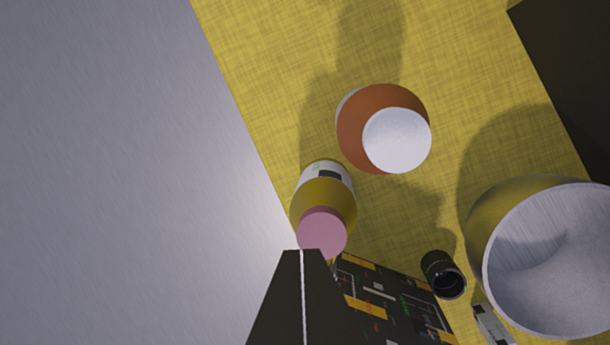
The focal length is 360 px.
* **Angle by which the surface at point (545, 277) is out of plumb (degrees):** 19°
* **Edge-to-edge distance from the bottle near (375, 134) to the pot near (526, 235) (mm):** 85 millimeters
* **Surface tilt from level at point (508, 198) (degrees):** 88°
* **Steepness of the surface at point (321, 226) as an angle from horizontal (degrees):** 0°
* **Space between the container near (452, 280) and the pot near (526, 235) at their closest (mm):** 7 millimeters
